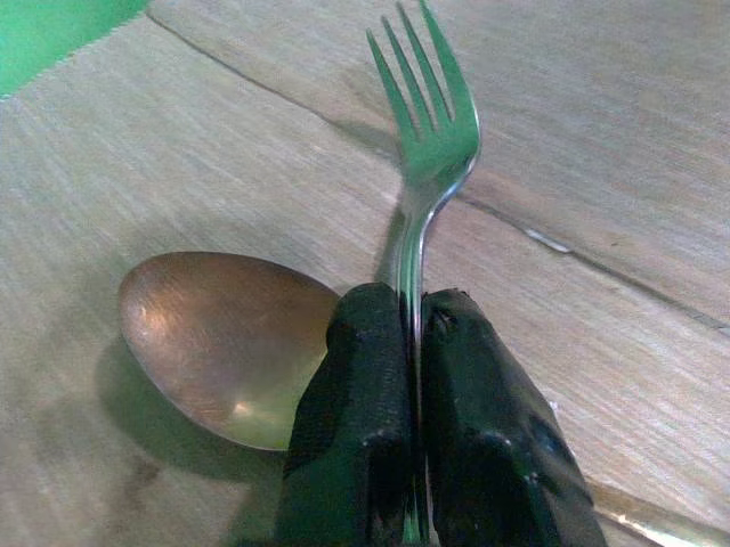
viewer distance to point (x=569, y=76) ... 6.2 inches.
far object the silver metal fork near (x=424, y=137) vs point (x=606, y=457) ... The silver metal fork near (x=424, y=137).
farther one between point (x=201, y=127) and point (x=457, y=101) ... Point (x=201, y=127).
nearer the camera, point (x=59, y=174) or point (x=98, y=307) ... Point (x=98, y=307).
